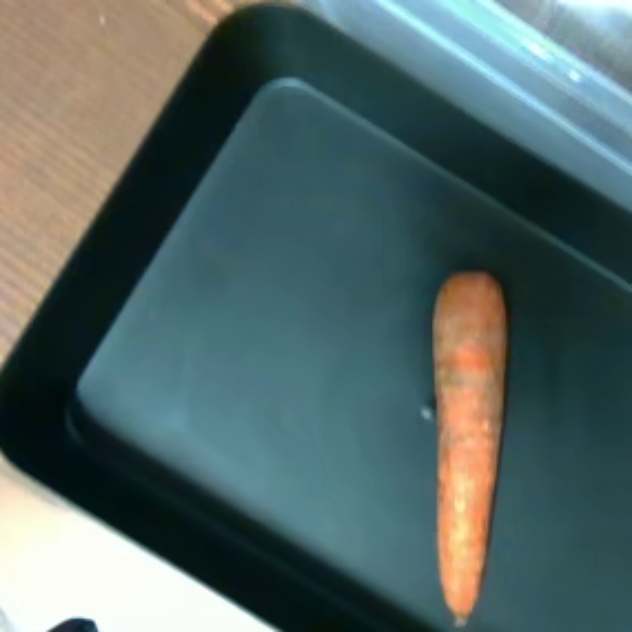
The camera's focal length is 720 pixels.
Is the black tray @ <209, 402> found to the left or right of the carrot in this wrist-cam image? Answer: Left
Looking at this image, is the carrot narrow enough for a gripper whose fingers open to 3.1 centimetres? Reply YES or NO. Answer: YES
